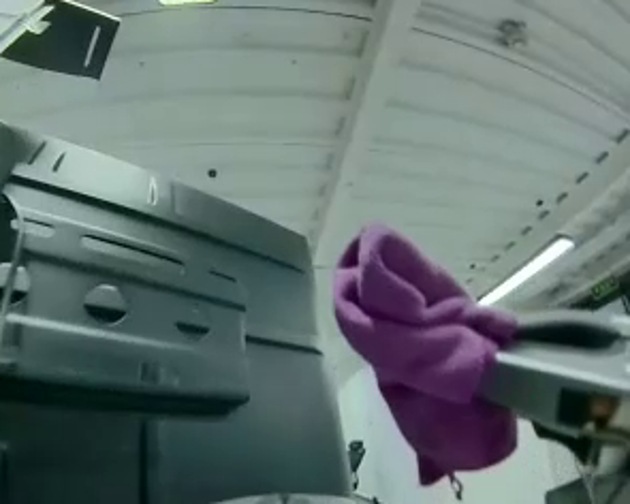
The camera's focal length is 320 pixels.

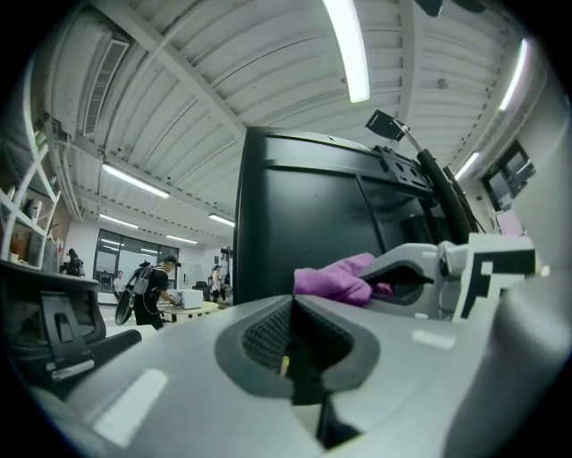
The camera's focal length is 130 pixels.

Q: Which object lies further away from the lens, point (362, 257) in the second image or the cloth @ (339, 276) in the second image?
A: point (362, 257) in the second image
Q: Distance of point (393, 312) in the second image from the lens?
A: 11.1cm
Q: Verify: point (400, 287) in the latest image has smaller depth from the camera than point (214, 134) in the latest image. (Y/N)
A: Y
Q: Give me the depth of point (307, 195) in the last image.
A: 26.8cm
